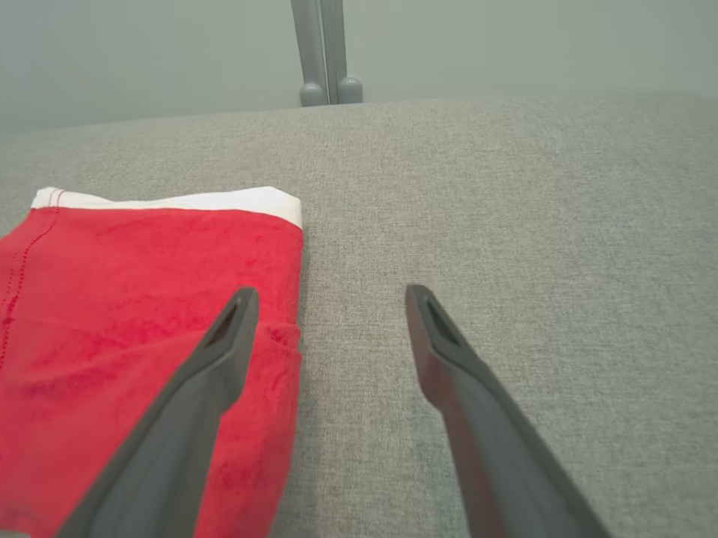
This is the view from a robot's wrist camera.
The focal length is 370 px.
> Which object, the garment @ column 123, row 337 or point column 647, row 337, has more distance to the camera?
Point column 647, row 337
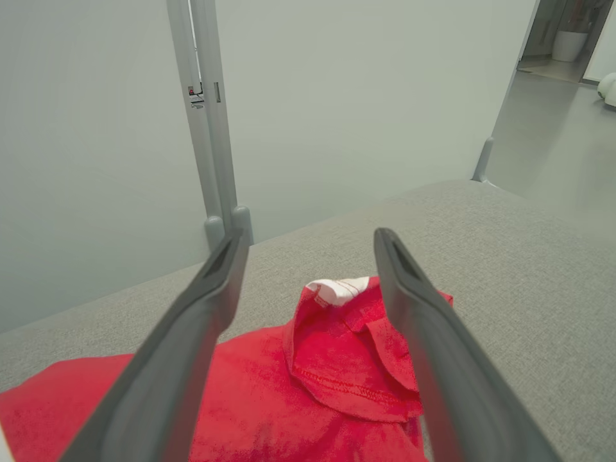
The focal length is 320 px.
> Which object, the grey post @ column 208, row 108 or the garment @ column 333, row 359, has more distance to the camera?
The grey post
